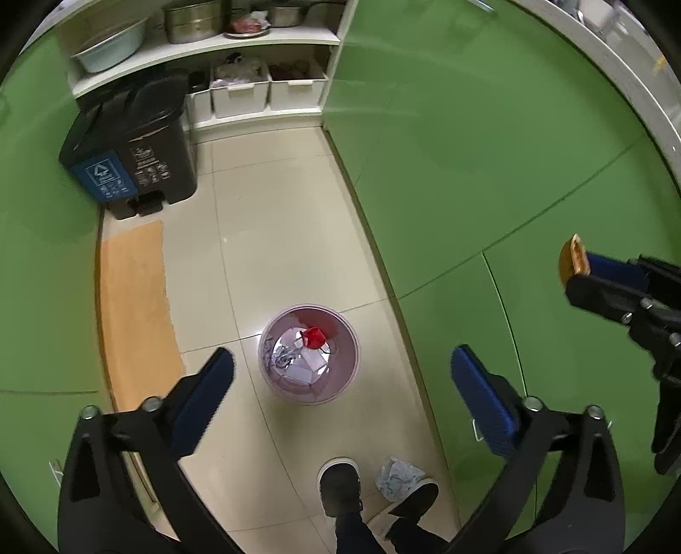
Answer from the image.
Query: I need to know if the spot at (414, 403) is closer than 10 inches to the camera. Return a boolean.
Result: false
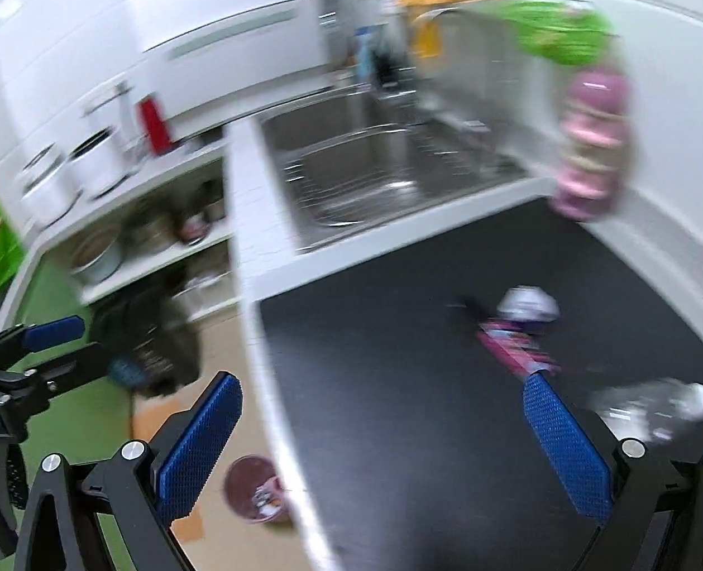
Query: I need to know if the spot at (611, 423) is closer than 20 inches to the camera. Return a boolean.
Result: true
